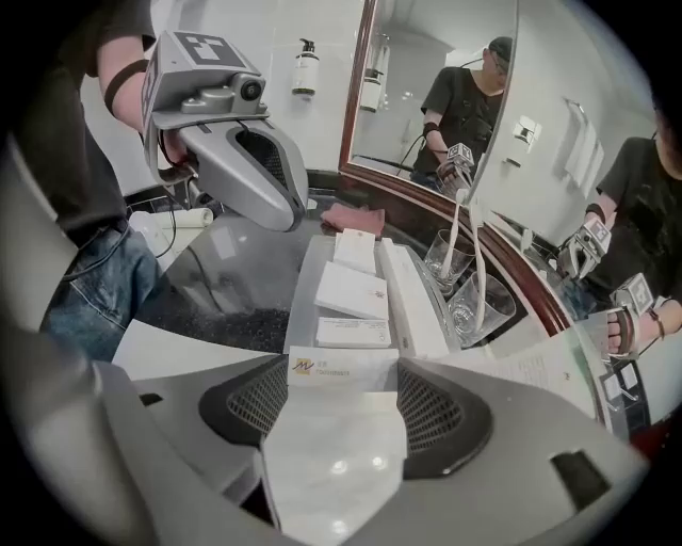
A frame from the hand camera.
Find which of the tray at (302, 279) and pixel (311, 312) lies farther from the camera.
It's the tray at (302, 279).

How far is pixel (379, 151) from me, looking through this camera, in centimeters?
125 centimeters, roughly.

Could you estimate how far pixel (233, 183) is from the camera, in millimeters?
Pixel (233, 183) sits about 75 millimeters away.

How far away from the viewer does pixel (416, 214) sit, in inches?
It's roughly 14 inches from the lens.

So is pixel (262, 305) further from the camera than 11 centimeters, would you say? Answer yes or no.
yes

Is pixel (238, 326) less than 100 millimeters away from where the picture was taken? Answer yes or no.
no

